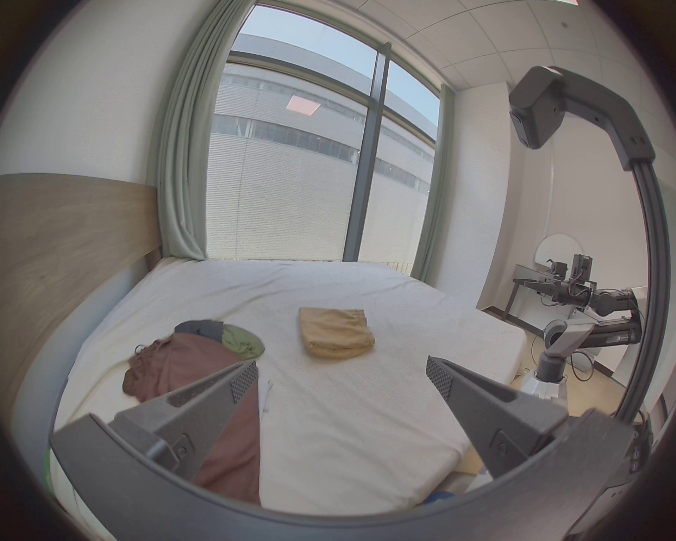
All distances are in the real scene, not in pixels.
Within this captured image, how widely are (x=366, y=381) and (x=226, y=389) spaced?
1.544 ft

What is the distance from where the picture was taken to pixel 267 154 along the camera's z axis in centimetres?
119.5

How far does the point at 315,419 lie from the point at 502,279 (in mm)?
2796

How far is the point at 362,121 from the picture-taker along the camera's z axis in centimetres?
146.3

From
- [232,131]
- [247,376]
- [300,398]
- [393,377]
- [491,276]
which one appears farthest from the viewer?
[491,276]

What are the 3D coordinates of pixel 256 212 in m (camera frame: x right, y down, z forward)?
(-0.628, -0.455, 1.304)

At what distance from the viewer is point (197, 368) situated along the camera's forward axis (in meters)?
0.307

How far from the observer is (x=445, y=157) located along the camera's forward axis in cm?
178.6

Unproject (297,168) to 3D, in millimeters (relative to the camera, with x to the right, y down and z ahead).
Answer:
(-330, -840, 1354)

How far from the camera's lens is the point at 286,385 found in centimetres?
39.4

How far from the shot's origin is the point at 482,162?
5.023ft

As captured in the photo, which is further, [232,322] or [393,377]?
[232,322]

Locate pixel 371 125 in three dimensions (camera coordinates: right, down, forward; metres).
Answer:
(0.318, -1.402, 1.446)

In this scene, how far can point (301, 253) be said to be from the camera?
1628 millimetres

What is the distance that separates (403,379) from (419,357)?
133mm

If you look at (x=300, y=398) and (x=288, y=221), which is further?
(x=288, y=221)

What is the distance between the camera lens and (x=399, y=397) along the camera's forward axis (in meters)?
0.400

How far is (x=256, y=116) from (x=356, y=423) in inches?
69.97

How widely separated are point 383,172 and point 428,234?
0.891 metres

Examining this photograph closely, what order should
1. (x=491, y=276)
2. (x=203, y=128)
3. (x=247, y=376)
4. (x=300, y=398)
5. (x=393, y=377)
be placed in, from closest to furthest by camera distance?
(x=247, y=376)
(x=300, y=398)
(x=393, y=377)
(x=203, y=128)
(x=491, y=276)

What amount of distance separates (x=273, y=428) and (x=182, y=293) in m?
0.668

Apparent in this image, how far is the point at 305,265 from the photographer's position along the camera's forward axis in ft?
4.537

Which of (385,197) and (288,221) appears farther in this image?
(385,197)
